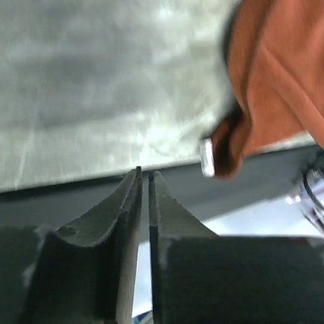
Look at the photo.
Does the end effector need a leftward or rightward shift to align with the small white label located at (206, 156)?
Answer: right
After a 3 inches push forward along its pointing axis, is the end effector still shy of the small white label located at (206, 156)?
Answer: no
